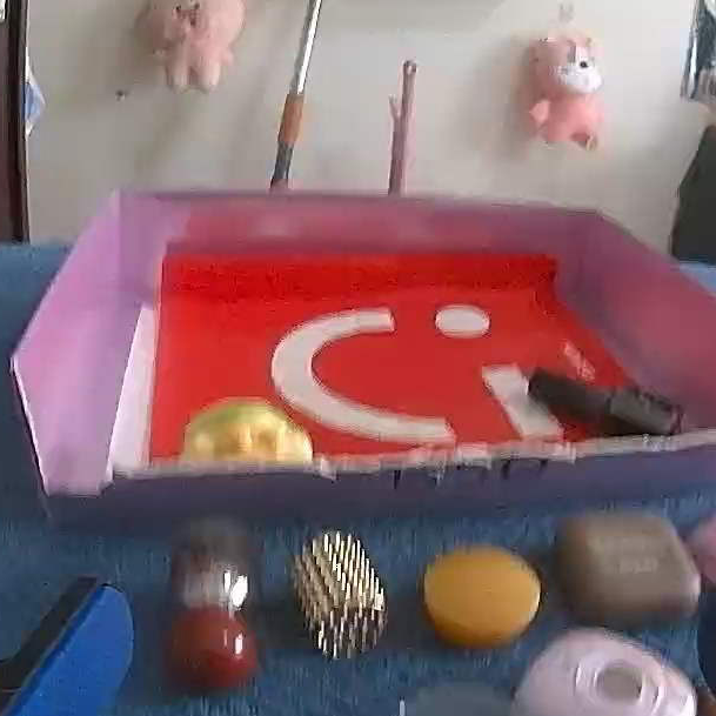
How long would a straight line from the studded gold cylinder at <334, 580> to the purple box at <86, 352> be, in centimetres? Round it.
18
